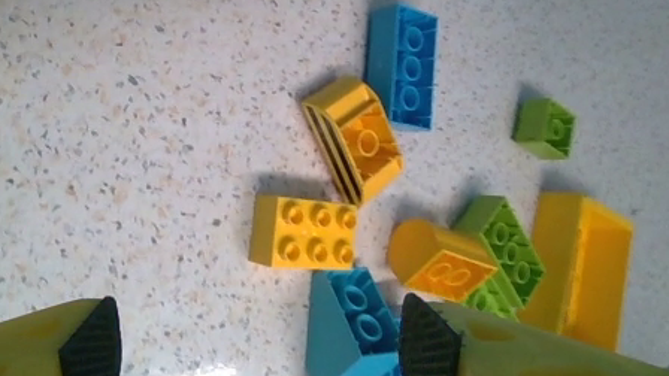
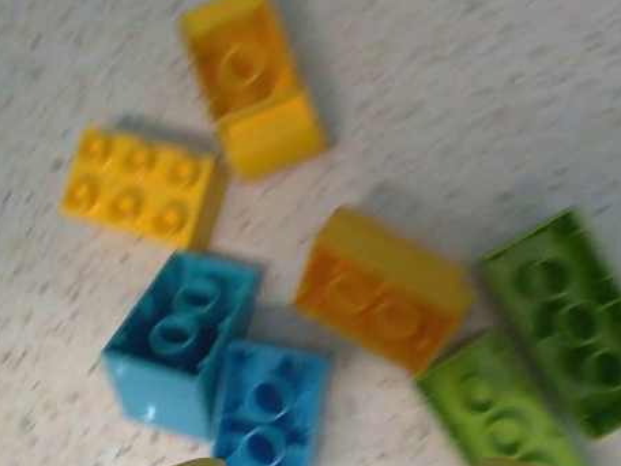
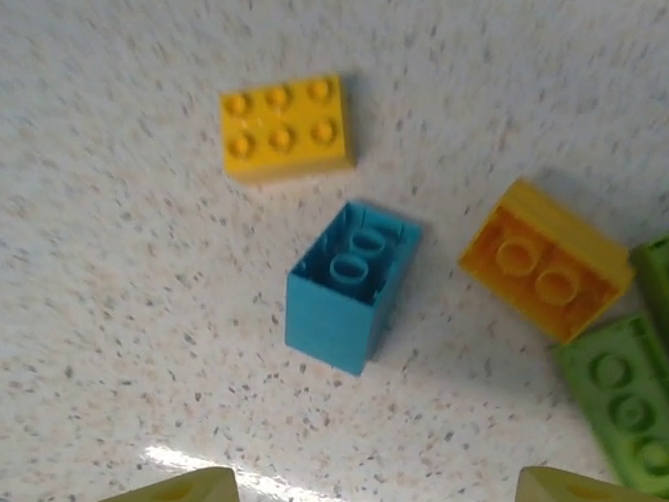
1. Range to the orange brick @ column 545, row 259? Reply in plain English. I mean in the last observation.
The camera sees the orange brick @ column 545, row 259 at a depth of 16.7 centimetres.
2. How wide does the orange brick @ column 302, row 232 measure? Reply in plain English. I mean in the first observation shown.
The physical width of the orange brick @ column 302, row 232 comes out to 3.2 centimetres.
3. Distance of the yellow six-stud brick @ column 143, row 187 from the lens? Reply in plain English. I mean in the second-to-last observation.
The camera is separated from the yellow six-stud brick @ column 143, row 187 by 17.5 centimetres.
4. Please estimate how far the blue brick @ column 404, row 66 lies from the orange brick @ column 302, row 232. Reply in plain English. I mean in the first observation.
The orange brick @ column 302, row 232 lies at a distance from the blue brick @ column 404, row 66 of about 10.5 centimetres.
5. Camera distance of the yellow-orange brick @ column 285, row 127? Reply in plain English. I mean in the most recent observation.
In camera coordinates, the yellow-orange brick @ column 285, row 127 has a depth of 19.3 centimetres.
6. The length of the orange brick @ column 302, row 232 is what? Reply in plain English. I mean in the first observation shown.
The maximum extent of the orange brick @ column 302, row 232 is roughly 5.2 centimetres.
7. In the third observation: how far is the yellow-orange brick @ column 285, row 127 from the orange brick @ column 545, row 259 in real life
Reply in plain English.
The yellow-orange brick @ column 285, row 127 lies at a distance from the orange brick @ column 545, row 259 of about 10.6 centimetres.
